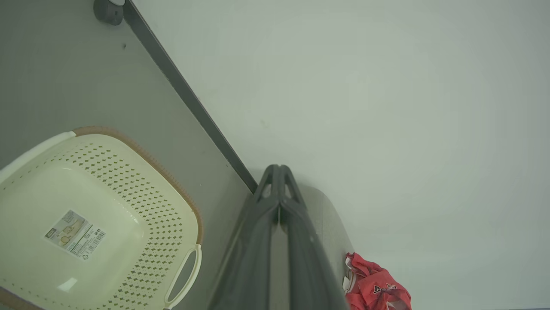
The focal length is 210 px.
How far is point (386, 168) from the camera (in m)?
0.705
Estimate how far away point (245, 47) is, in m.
0.530
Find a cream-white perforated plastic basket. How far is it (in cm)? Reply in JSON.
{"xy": [102, 227], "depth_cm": 40.8}
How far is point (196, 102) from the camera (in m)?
0.652
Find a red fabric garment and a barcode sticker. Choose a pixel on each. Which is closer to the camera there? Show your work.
Red fabric garment: pixel (377, 293), depth: about 55.5 cm
Barcode sticker: pixel (75, 235), depth: about 36.6 cm
Comparison: 36.6 < 55.5
Closer: barcode sticker
